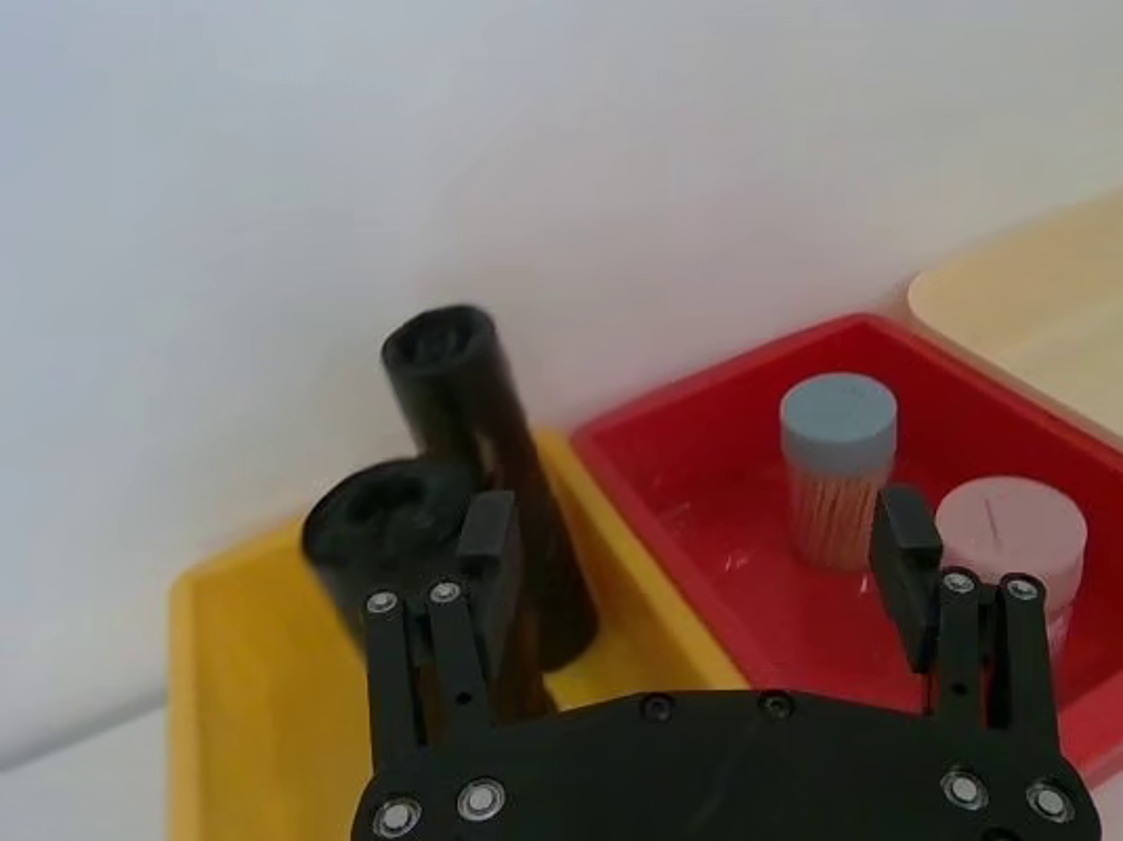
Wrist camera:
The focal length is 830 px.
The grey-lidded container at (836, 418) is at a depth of 36 cm.
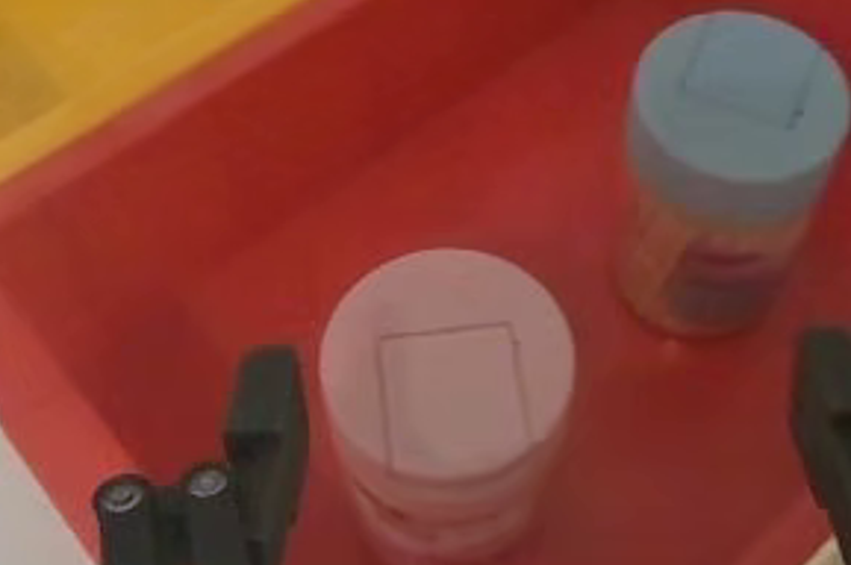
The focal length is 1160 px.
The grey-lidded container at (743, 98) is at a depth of 26 cm.
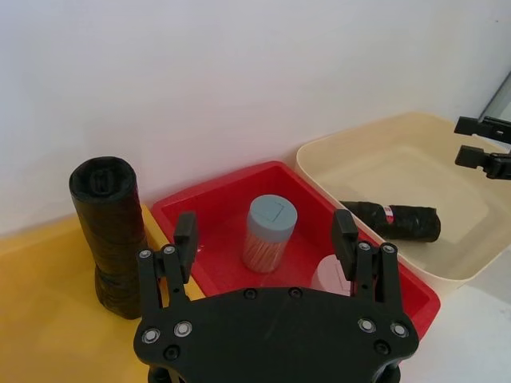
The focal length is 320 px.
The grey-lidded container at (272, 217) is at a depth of 32 cm.
